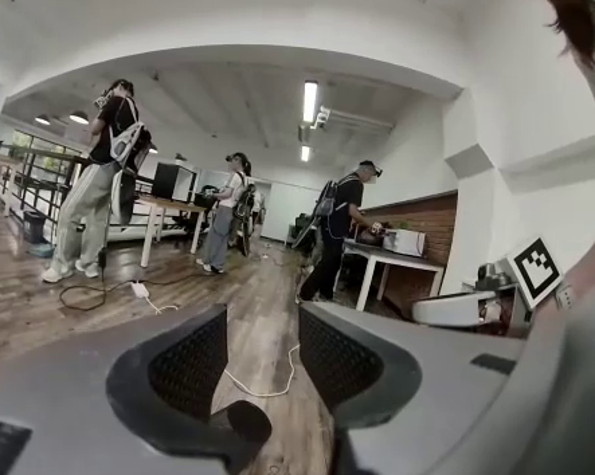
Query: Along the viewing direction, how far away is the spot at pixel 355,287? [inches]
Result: 138.1 in.
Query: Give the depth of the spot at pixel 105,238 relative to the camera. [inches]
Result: 51.1 in.
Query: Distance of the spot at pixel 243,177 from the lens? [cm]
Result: 249.1 cm.
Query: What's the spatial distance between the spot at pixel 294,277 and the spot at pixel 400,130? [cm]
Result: 301.9 cm.
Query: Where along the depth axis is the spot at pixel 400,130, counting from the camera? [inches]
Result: 116.6 in.
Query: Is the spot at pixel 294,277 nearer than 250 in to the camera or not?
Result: Yes.
